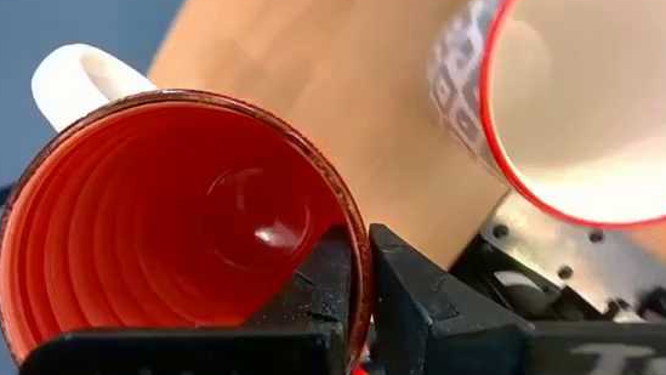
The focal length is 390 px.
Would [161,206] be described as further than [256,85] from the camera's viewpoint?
No

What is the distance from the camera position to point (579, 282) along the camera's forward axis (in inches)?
10.59

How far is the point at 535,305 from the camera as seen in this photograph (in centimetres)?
20.7

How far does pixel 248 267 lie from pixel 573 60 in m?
0.185

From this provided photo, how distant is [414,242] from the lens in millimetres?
225

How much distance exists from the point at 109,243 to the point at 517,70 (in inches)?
7.74

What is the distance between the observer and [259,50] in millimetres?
201

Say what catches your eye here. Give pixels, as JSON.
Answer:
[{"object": "white handle", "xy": [77, 78]}]

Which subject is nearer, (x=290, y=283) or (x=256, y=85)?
(x=290, y=283)

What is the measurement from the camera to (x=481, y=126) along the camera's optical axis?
0.350 feet

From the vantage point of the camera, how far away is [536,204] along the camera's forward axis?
0.112 m

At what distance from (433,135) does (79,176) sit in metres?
0.163

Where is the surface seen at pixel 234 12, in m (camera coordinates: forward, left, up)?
(0.197, 0.049, 0.088)

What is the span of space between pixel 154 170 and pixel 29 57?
7.80 inches

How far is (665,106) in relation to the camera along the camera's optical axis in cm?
14.3

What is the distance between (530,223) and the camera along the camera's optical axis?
257mm

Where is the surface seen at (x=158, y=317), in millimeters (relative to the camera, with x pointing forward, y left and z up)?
(121, 54, -40)
